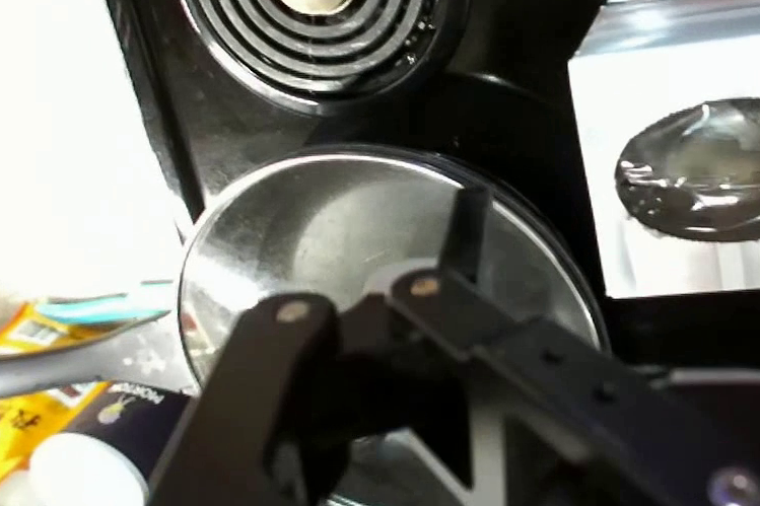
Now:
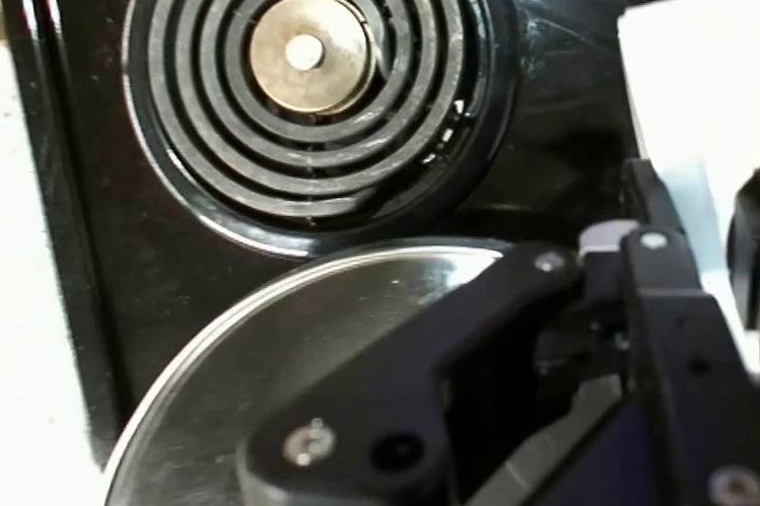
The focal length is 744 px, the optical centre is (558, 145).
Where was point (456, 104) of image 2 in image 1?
[418, 23]
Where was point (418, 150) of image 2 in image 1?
[389, 55]
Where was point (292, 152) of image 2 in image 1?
[297, 42]
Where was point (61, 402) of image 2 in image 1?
[151, 169]
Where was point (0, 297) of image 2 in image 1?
[100, 92]
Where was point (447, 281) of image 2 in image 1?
[393, 174]
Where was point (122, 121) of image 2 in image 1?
out of view
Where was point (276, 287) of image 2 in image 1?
[280, 163]
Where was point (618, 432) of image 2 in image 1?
on the gripper
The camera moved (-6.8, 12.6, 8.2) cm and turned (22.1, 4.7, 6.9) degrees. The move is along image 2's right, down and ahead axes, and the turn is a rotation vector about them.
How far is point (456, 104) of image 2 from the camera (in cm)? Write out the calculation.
Match in image 1: (418, 23)
Lens distortion: small
Corrected for the turn = (418, 23) rotated by (-22.1, -4.7, -6.9) degrees = (354, 336)
Shift in y = 336 - 104 = 232 px
Pixels from centre = 336 - 145 = 191 px
Depth = (focal length * move down - pixels from centre * move ahead) / shift = (744 * 12.6 - 191 * 8.2) / 232 = (9374.4 - 1566.2) / 232 = 7808.2 / 232 = 33.7 cm
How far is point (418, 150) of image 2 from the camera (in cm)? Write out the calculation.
Match in image 1: (389, 55)
Lens distortion: small
Corrected for the turn = (389, 55) rotated by (-22.1, -4.7, -6.9) degrees = (324, 375)
Shift in y = 375 - 150 = 225 px
Pixels from centre = 375 - 145 = 230 px
Depth = (focal length * move down - pixels from centre * move ahead) / shift = (744 * 12.6 - 230 * 8.2) / 225 = (9374.4 - 1886) / 225 = 7488.4 / 225 = 33.3 cm
